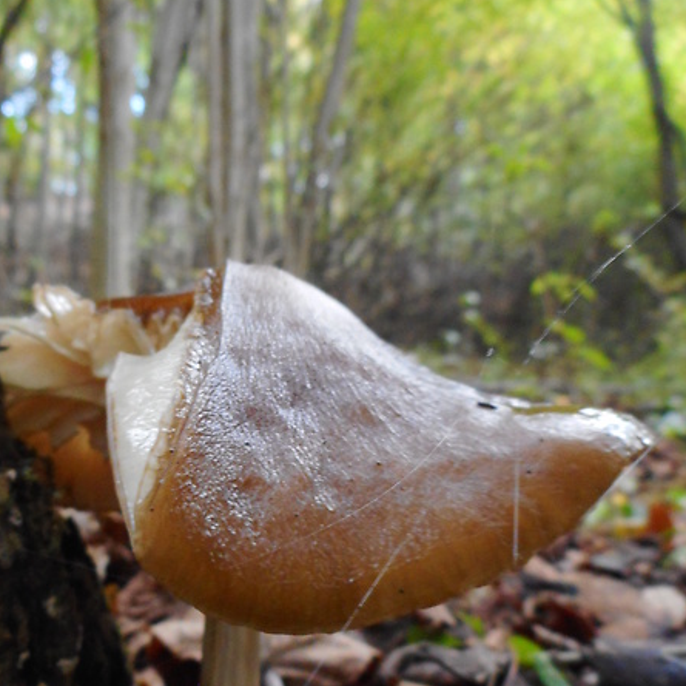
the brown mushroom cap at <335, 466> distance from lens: 11.2 centimeters.
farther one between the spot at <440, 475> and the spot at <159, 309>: The spot at <159, 309>.
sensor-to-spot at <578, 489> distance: 11.4 centimeters.
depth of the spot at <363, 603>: 10.0 centimeters.
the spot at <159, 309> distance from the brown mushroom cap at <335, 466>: 5.1 centimeters.
